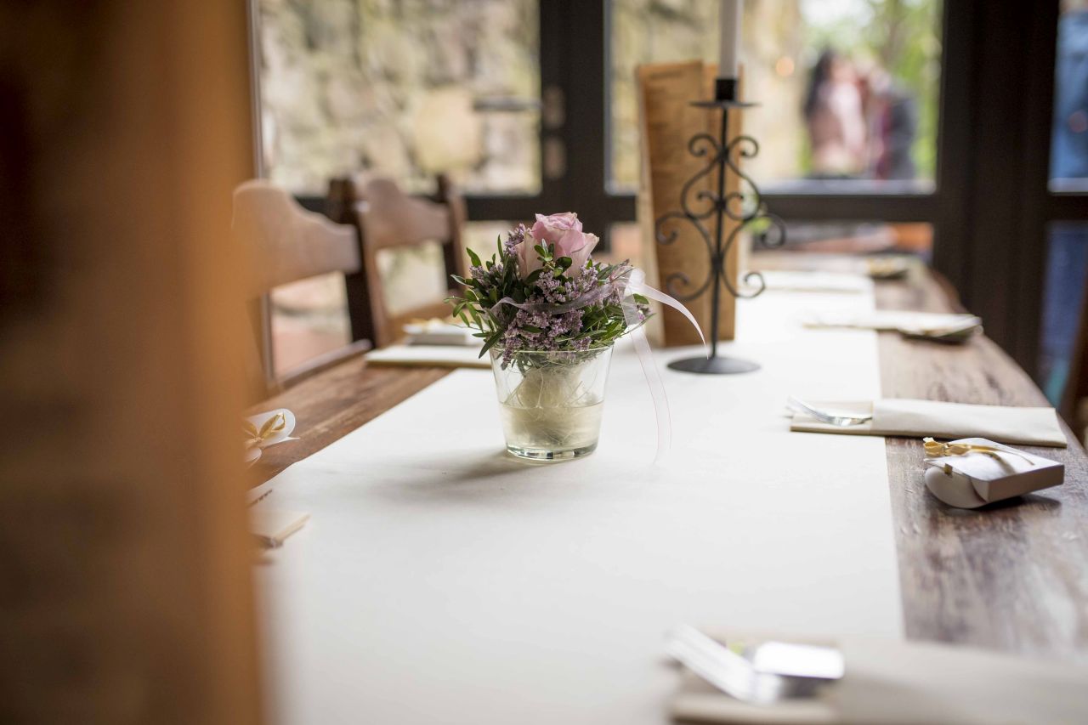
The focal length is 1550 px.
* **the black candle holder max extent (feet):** 1
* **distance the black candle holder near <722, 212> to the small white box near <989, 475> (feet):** 2
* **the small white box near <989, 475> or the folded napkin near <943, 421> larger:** folded napkin
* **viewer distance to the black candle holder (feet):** 5
